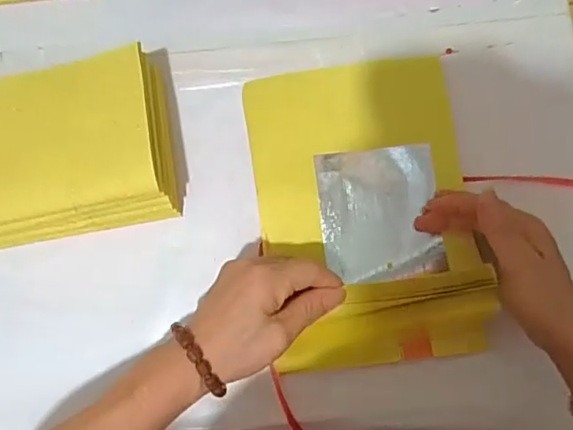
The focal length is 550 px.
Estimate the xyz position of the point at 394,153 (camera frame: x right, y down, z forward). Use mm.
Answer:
(84, -47, 428)

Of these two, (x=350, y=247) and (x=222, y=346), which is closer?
(x=222, y=346)

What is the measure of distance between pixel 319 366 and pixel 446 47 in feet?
0.90

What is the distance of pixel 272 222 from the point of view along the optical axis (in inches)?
16.59

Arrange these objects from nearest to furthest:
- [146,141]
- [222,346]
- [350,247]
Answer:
1. [222,346]
2. [146,141]
3. [350,247]

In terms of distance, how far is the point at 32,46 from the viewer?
1.539 ft

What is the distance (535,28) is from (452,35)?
67mm

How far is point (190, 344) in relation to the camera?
0.33 m

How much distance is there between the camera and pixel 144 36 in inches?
19.48

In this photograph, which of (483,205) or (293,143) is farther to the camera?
(293,143)

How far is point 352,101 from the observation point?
433 mm

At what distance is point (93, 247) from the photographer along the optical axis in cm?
49.8

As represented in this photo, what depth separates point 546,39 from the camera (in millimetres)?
450

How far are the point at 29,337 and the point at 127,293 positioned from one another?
0.297 ft

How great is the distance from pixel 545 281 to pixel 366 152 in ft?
0.52

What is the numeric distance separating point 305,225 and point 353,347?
0.316ft

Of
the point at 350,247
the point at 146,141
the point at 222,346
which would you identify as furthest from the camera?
the point at 350,247

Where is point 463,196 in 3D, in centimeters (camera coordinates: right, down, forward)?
(12.2, -1.3, 38.0)

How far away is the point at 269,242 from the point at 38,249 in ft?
0.71

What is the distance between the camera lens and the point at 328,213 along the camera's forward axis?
42.1 cm

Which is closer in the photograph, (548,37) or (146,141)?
(146,141)

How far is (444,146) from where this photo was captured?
426 millimetres

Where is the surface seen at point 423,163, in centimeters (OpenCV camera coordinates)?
(10.5, -4.0, 42.5)
